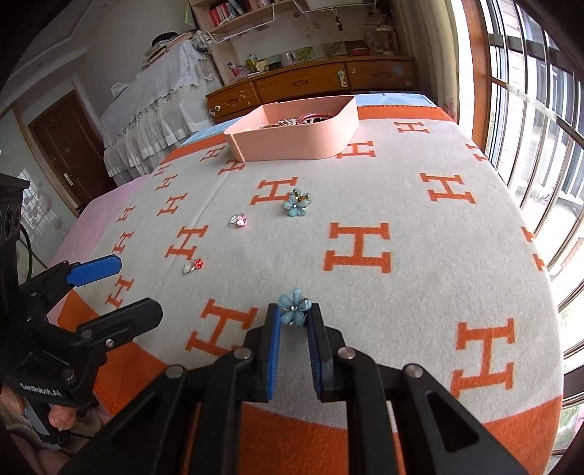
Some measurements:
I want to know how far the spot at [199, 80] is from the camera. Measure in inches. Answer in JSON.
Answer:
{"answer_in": 41.3}
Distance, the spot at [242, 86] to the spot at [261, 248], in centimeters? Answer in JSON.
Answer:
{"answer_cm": 123.6}
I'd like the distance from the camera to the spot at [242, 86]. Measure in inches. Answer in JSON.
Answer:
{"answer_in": 38.3}
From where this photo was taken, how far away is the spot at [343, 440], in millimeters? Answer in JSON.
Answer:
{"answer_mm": 80}
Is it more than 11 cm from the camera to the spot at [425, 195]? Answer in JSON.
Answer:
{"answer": true}
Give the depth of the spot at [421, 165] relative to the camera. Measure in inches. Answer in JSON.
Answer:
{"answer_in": 7.5}
